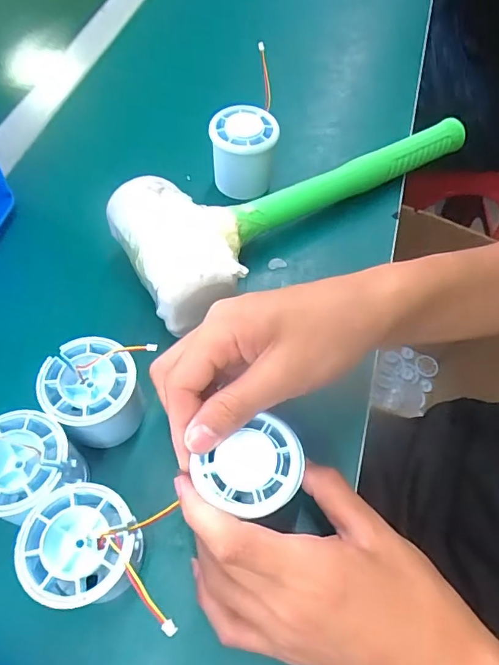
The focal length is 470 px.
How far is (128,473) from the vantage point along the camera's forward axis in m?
0.303

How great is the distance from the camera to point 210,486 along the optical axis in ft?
0.792

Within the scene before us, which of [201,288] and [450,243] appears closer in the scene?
[201,288]

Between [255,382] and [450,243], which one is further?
[450,243]

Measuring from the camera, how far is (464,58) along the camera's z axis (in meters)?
0.762

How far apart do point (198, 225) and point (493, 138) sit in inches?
27.22

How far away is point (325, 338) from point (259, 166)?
213 millimetres

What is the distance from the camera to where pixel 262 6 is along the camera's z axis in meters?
0.929

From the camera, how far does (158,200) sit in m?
0.335

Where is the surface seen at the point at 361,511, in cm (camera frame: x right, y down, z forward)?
(6.0, 9.6, 25.1)

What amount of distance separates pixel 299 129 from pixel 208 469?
0.358 meters

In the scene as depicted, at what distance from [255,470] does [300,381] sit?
0.172 feet

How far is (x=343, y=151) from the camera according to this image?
459 millimetres

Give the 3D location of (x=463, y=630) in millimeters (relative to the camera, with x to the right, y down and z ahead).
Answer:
(99, 137, 217)

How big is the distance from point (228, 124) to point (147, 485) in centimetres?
28.4

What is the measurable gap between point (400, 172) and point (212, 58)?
33.24 inches

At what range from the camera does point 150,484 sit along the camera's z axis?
0.990 feet

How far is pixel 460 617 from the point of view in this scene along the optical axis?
22.0 cm

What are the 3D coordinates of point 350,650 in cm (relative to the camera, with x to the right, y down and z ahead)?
(4.6, 14.5, 21.5)

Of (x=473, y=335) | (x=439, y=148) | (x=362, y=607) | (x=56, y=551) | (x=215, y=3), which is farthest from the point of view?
(x=215, y=3)

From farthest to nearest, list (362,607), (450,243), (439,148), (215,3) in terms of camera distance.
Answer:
(215,3) > (450,243) > (439,148) > (362,607)

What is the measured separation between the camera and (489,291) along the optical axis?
279 mm

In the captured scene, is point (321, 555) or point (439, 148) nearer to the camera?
point (321, 555)
